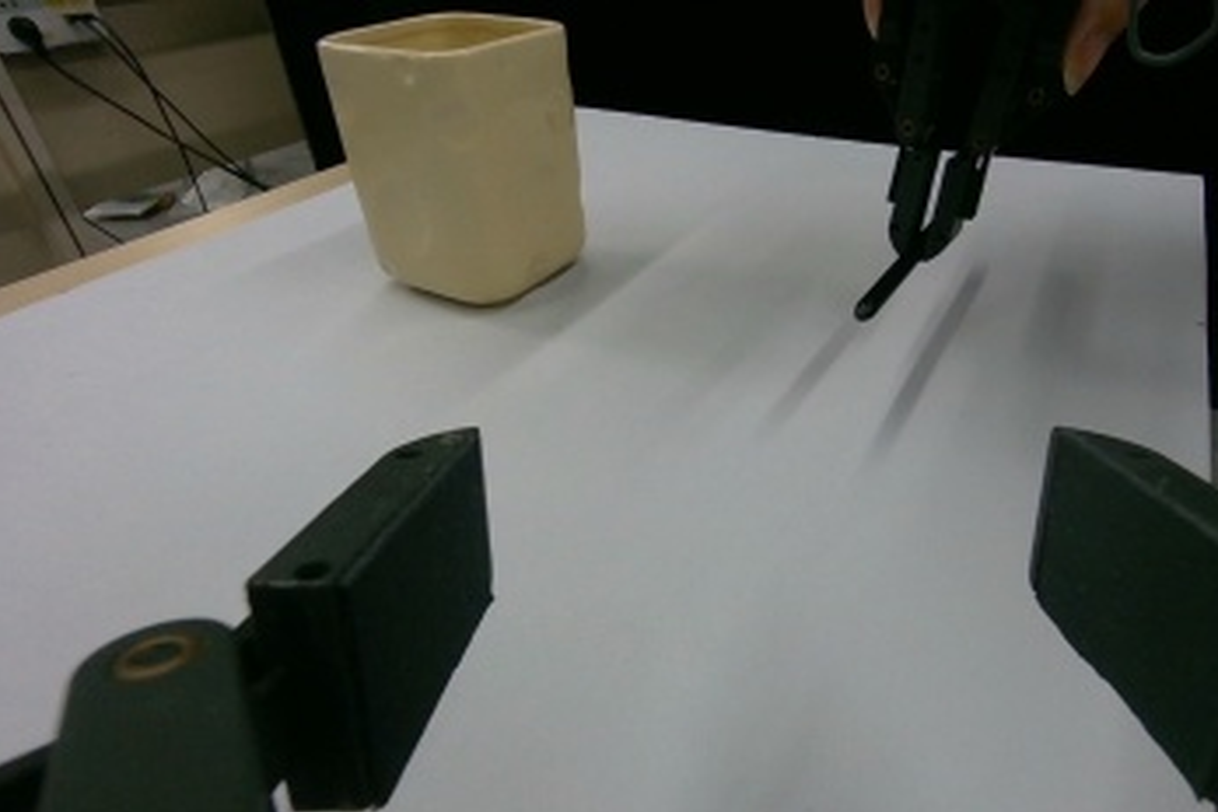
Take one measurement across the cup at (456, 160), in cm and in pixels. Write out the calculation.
Physical size: about 9.8 cm
Opposite edges: (351, 173), (574, 146)
Size in the image = sqrt((574 - 351)^2 + (173 - 146)^2) = 225 px
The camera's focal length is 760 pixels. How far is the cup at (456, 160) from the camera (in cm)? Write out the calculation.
Distance from the camera = focal length * physical size / size in the image = 760 * 9.8 / 225 = 33.1 cm
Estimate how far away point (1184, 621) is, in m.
0.075
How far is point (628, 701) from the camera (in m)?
0.189
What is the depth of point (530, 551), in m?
0.230
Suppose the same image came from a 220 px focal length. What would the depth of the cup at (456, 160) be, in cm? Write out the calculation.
Distance from the camera = focal length * physical size / size in the image = 220 * 9.8 / 225 = 9.6 cm
